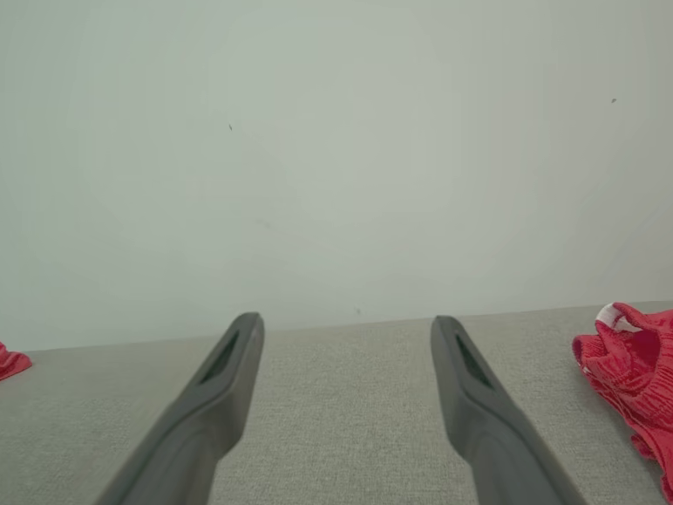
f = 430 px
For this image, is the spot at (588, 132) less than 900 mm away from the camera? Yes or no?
Yes.
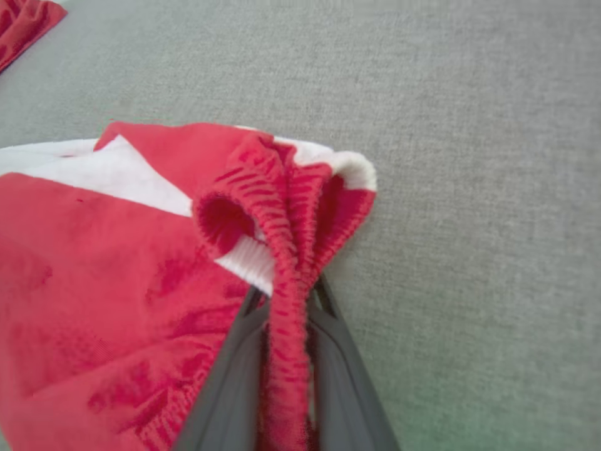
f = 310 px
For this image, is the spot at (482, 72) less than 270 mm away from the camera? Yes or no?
Yes.
